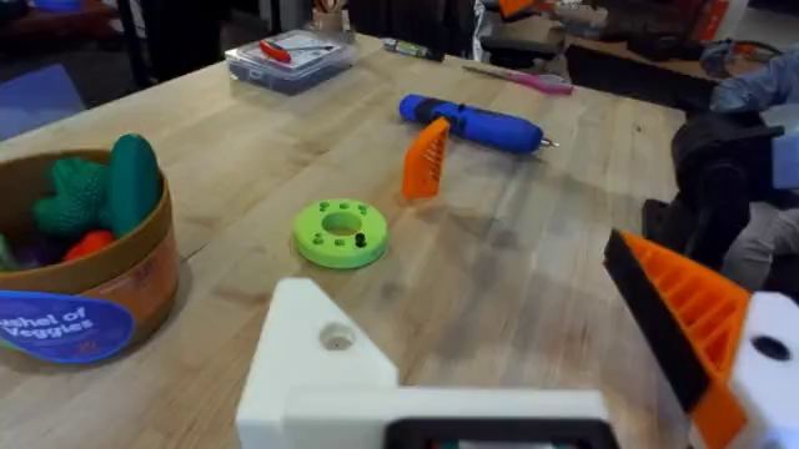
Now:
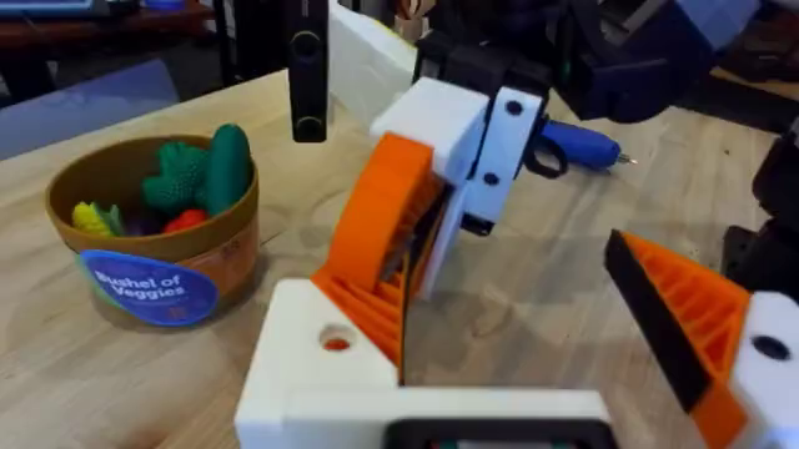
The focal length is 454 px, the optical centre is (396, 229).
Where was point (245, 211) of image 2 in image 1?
[157, 228]
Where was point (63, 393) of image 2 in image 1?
out of view
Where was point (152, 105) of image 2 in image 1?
[55, 115]
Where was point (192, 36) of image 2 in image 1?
[97, 38]
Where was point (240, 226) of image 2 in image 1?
[152, 245]
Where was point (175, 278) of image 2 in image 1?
[79, 311]
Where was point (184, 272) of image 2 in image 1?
[90, 303]
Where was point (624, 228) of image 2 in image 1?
[552, 210]
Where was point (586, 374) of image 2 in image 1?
[526, 359]
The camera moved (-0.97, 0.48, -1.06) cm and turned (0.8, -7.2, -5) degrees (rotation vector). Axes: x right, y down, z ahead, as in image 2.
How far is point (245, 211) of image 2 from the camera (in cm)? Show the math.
In image 1: (157, 228)
Lens distortion: small
Corrected for the turn = (157, 228) rotated by (-0.8, 7.2, 5) degrees = (226, 217)
Parallax in x = 226 − 245 = -19 px
Pixels from centre = 226 − 396 = -170 px
Depth = (focal length × move right − pixels from centre × move ahead) / parallax = (454 × (-0.97) − (-170) × (-1.06)) / (-19) = (-440.38 − 180.2) / (-19) = -620.58 / (-19) = 32.7 cm
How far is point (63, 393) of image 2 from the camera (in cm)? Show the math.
In image 1: out of view, so can't triangulate
Estimated depth ≈ 29.7 cm
